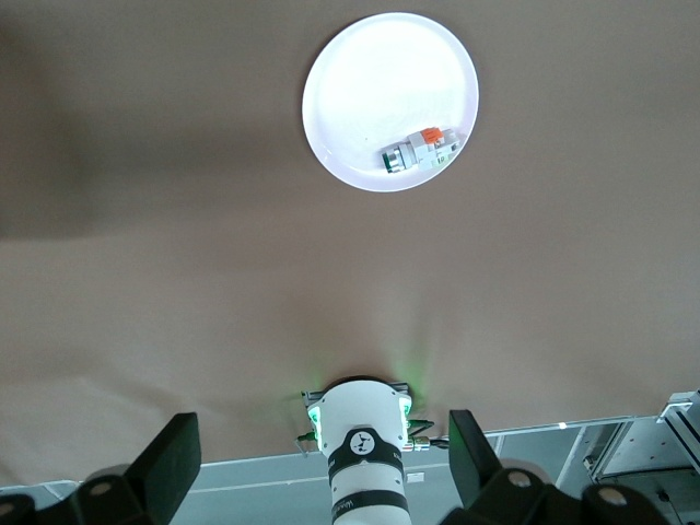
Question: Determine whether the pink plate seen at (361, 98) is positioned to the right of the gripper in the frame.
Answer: yes

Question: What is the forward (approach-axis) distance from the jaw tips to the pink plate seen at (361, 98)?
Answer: Something like 30.9 cm.

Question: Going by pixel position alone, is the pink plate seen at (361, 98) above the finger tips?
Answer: Yes.

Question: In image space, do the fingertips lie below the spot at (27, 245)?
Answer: Yes.

